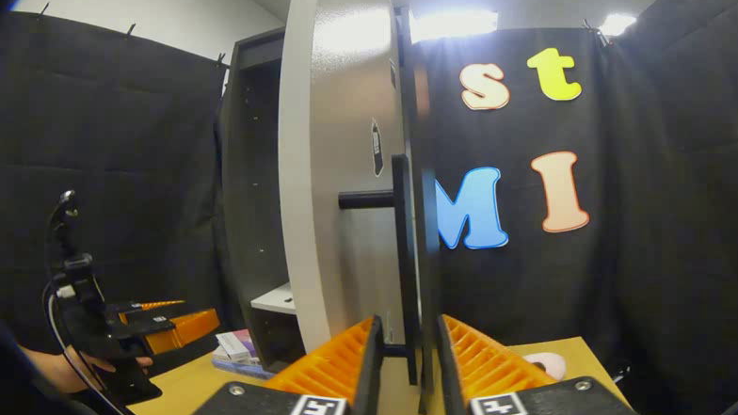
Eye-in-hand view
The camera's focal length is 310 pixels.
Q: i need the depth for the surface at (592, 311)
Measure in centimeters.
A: approximately 70.9cm
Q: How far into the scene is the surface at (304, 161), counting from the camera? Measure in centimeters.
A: approximately 11.2cm
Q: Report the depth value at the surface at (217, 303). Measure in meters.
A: approximately 1.119m
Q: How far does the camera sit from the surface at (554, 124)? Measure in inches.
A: approximately 32.0in
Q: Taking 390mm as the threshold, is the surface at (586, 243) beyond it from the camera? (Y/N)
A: Y
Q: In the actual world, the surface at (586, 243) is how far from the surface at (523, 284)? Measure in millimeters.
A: approximately 247mm
